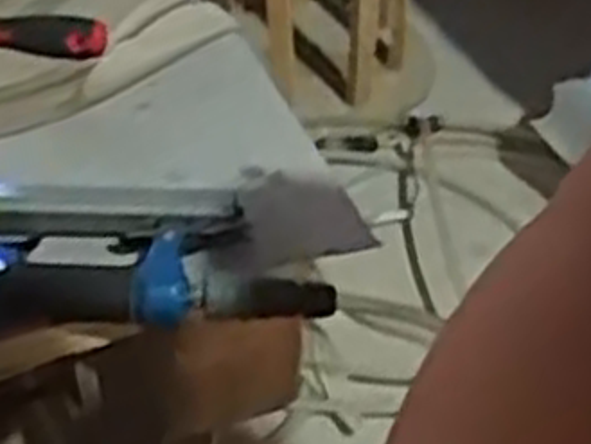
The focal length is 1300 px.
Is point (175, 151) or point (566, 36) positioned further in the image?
point (566, 36)

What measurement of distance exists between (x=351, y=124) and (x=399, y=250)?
0.601 ft

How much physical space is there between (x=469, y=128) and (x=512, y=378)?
113.4cm

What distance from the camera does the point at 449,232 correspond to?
1.445 meters

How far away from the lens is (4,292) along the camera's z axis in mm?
715

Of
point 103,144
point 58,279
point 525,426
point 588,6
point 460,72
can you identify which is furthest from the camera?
point 588,6

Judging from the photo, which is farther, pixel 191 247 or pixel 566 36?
pixel 566 36

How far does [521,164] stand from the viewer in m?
1.541

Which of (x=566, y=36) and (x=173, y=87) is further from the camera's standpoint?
(x=566, y=36)

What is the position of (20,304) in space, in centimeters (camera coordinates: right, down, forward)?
(-15.4, 4.6, 72.1)

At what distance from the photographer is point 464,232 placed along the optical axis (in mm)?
1453

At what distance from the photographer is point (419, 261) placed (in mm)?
1436

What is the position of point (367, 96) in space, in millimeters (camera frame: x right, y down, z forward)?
(84, -148, 1554)

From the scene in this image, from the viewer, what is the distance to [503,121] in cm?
157.8

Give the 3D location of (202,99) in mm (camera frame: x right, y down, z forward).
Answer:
(-65, -85, 908)

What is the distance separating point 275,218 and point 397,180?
2.365 ft

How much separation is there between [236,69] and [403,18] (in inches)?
25.59

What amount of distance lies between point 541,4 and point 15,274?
56.47 inches

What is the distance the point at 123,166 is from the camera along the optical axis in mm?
835

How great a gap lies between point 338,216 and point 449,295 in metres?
0.642

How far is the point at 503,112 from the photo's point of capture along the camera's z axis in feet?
5.201

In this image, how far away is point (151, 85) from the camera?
35.62 inches

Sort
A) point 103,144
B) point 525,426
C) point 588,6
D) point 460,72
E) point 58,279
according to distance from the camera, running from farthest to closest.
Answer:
point 588,6 → point 460,72 → point 103,144 → point 58,279 → point 525,426
